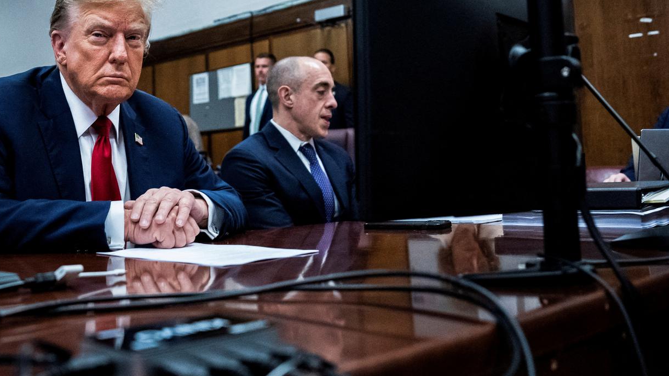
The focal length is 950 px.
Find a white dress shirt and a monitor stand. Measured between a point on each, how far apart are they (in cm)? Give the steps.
White dress shirt: pixel (118, 164), depth ~ 222.4 cm
Monitor stand: pixel (555, 136), depth ~ 127.5 cm
Offset in the image plane ~ 74.7 cm
Depth offset = 222.4 - 127.5 = 94.9 cm
Straight-line distance = sqrt(offset in the image plane**2 + depth offset**2) = sqrt(74.7**2 + 94.9**2) = 120.8 cm
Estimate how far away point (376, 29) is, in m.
1.238
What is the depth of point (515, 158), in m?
1.396
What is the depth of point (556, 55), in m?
1.300
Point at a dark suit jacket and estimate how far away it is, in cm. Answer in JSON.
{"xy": [48, 167], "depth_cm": 205.9}
